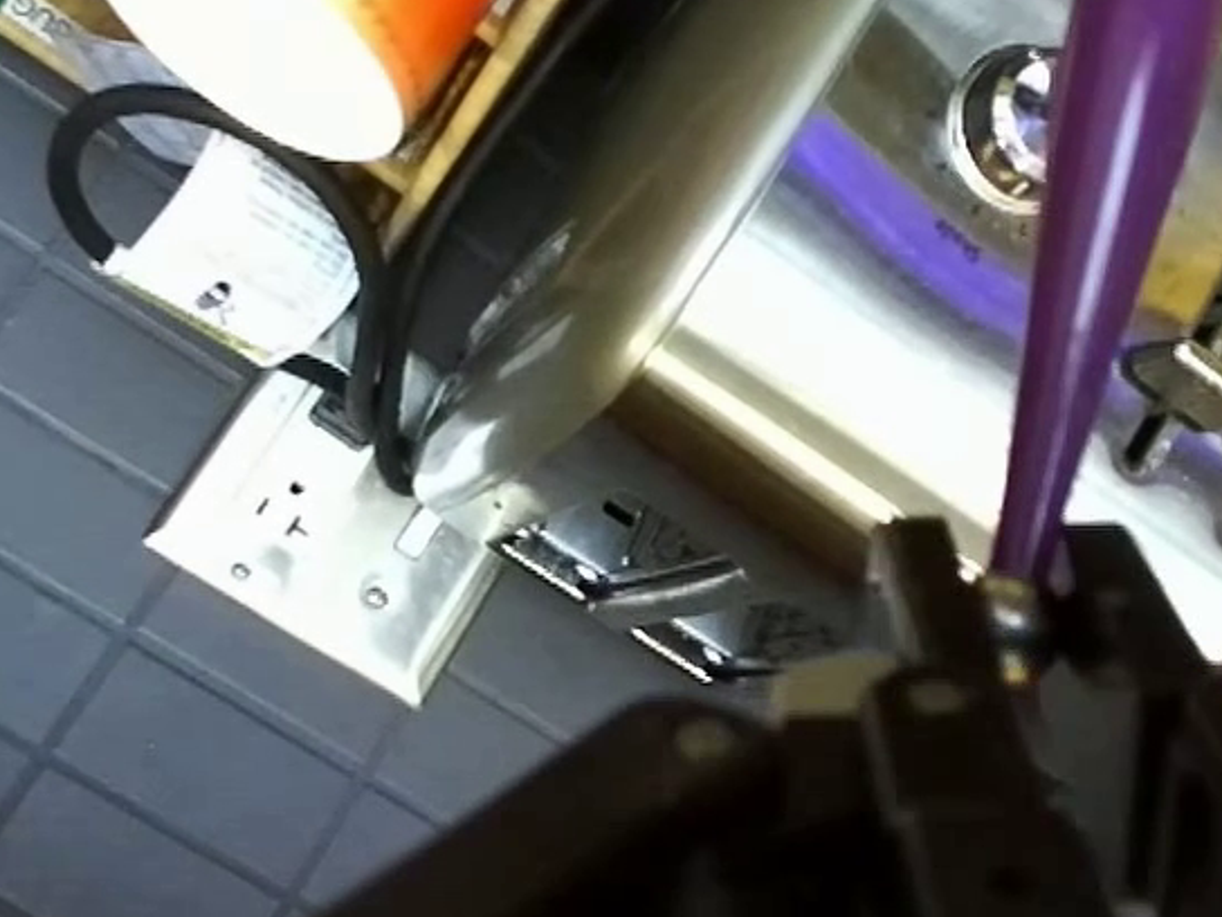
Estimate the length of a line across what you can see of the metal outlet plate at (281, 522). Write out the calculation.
True size ≈ 11.3 cm
Edges: (206, 452), (472, 616)
Size in pixels = √((472 - 206)² + (616 - 452)²) = 312 px
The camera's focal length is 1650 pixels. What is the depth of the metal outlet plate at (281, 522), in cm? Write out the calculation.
Depth = focal length · true size / size in pixels = 1650 · 11.3 / 312 = 59.8 cm
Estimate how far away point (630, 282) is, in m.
0.39
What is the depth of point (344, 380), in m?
0.55
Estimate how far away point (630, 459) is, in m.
0.41
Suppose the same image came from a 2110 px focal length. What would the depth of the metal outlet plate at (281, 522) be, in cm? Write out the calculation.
Depth = focal length · true size / size in pixels = 2110 · 11.3 / 312 = 76.4 cm
